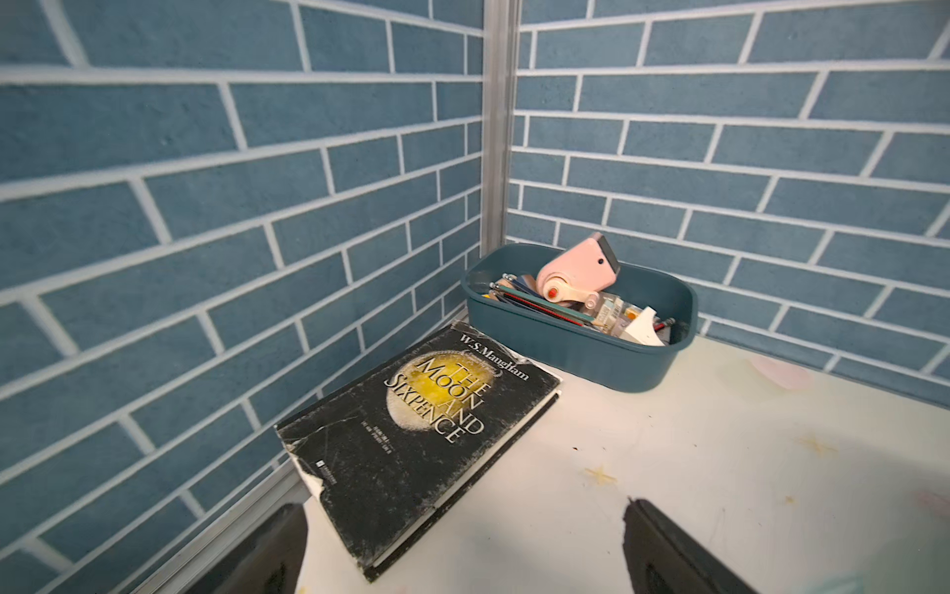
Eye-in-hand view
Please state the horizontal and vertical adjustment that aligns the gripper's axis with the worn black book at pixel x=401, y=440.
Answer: left 5.2 cm, then down 11.8 cm
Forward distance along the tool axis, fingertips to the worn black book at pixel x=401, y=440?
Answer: 13.8 cm
